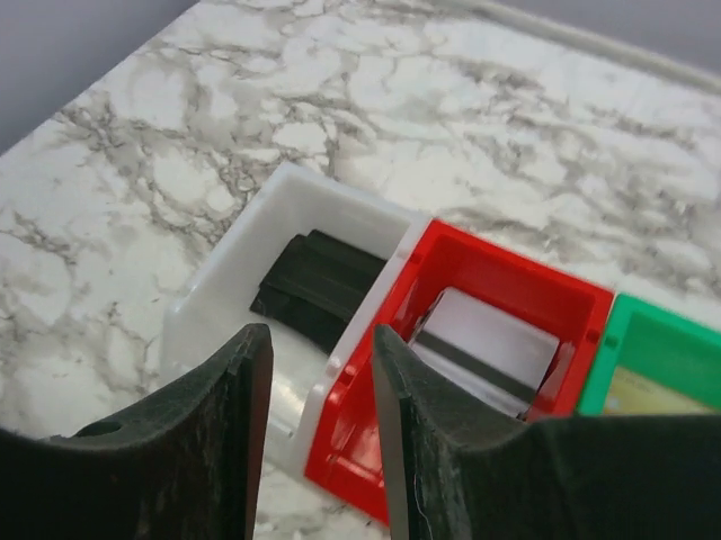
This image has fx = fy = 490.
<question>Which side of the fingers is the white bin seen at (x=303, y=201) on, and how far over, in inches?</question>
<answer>left 0.8 inches</answer>
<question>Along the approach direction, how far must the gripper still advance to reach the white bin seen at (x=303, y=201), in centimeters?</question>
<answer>about 20.1 centimeters</answer>
